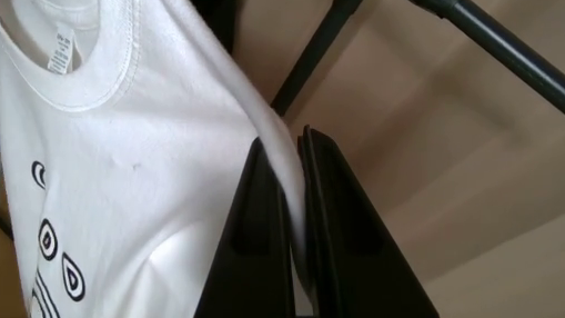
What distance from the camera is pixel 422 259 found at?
0.732 metres

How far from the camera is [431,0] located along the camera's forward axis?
0.874ft

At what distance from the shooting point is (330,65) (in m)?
0.574

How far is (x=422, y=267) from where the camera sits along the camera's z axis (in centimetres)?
74.4

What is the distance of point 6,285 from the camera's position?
38.90 inches

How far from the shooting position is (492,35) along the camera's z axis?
259 millimetres
